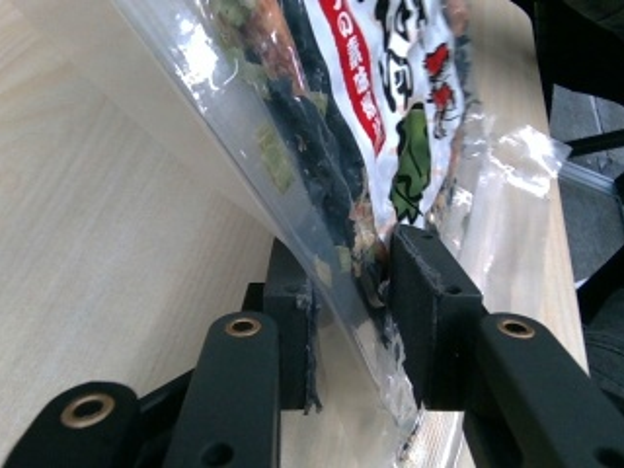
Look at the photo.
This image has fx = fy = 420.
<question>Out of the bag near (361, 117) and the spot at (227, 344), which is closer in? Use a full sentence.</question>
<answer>In the comparison between the bag near (361, 117) and the spot at (227, 344), the closer to the camera is the spot at (227, 344).</answer>
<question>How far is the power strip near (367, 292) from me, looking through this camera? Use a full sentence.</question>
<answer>I don't see any power strip in this image.</answer>
